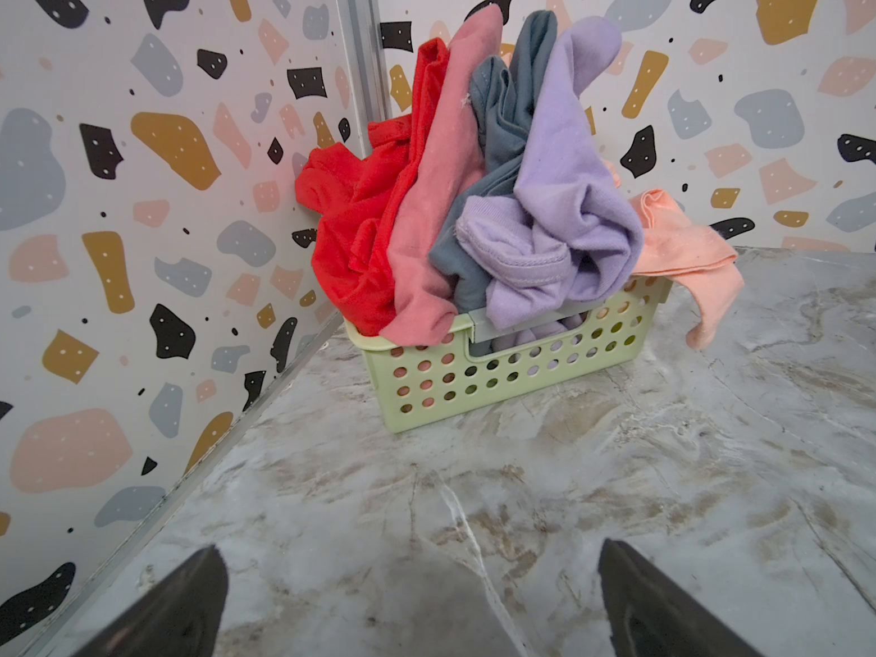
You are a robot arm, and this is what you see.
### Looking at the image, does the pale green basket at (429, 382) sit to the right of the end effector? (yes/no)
Yes.

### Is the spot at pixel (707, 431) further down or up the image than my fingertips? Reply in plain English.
The spot at pixel (707, 431) is further up in the image.

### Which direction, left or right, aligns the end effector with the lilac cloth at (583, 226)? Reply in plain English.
Right, judging by the image.

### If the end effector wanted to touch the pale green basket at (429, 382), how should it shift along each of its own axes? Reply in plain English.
The gripper should go 1.2 centimetres right, 3.3 centimetres down and 14.1 centimetres forward.

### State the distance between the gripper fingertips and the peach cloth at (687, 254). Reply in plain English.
19.7 centimetres in a straight line.

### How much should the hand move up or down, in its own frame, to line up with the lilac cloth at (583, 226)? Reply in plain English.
In the tool frame, the vertical correction needed to align with the lilac cloth at (583, 226) is 6.3 centimetres up.

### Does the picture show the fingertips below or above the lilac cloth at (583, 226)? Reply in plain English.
In the picture, the fingertips are below the lilac cloth at (583, 226).

